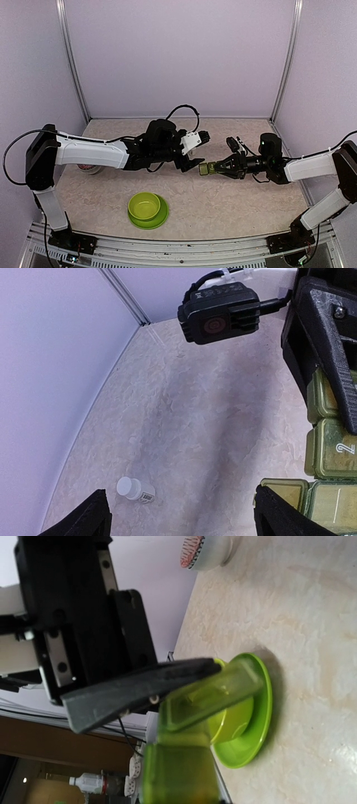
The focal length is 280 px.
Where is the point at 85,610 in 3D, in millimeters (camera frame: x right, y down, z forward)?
(-52, -34, 159)

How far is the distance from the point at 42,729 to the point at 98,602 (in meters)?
1.572

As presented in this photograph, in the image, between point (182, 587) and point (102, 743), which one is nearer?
point (182, 587)

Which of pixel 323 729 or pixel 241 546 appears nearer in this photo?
pixel 323 729

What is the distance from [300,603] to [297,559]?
6.2cm

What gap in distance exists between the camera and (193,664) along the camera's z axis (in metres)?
0.112

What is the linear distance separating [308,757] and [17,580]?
2.508 ft

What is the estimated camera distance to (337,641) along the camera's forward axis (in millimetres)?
238

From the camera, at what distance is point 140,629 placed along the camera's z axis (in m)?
0.174

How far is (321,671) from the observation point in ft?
0.829

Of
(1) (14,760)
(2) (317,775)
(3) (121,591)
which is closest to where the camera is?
(3) (121,591)

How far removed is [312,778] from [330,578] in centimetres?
19.4

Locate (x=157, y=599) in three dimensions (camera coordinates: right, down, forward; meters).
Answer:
(-0.049, -0.197, 0.778)

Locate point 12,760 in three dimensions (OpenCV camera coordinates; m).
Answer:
(-3.658, 2.025, 5.695)

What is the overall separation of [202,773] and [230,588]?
0.460 meters

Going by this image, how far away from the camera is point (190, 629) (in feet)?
2.249

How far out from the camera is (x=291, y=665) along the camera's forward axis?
0.978 ft

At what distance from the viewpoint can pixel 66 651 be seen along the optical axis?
0.156m

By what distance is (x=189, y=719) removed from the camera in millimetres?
106

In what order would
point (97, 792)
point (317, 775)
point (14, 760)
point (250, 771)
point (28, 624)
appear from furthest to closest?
point (14, 760)
point (97, 792)
point (250, 771)
point (317, 775)
point (28, 624)

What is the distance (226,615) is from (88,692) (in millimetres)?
399

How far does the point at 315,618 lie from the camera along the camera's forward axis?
0.893ft

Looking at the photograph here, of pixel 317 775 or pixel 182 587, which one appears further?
pixel 182 587
